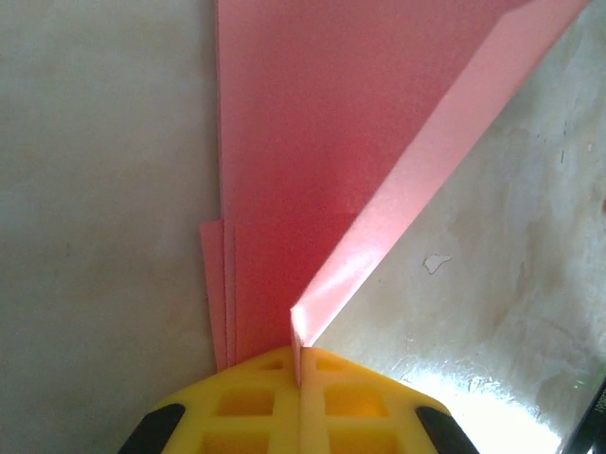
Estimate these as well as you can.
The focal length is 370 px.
Estimate the distance from the camera to the spot at pixel [331, 95].
8.7 cm.
Camera-to-spot at pixel [207, 26] range?
7.1 cm.
Ranking the spot at pixel [513, 174] and the spot at pixel [394, 389] by distance from the camera, which comes out farther?
The spot at pixel [513, 174].
If I'm looking through this camera, how far away is the spot at pixel [120, 422]?
7.1 cm.
What distance is the spot at pixel [314, 276] from the camera at?
9.3 cm.
